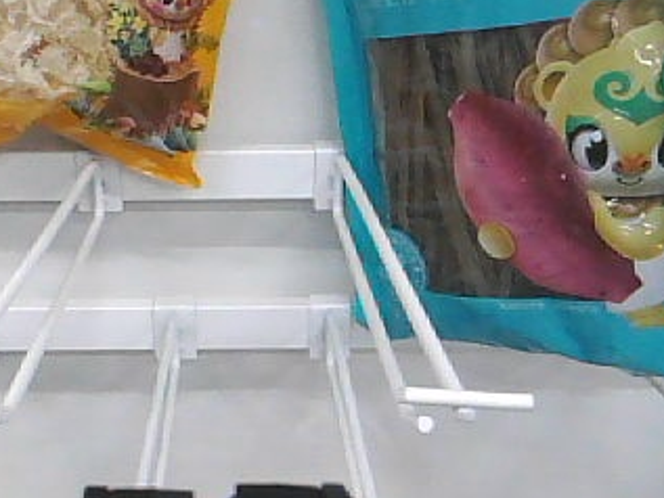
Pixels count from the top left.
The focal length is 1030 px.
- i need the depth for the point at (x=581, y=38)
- approx. 48.5 centimeters
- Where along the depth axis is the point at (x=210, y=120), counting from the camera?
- approx. 59.6 centimeters
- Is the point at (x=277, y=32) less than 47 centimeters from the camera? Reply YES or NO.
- NO
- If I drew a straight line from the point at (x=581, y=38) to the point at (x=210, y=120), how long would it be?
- approx. 21.3 centimeters
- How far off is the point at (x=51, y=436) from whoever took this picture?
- approx. 66.8 centimeters
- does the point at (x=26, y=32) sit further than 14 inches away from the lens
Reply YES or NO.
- YES
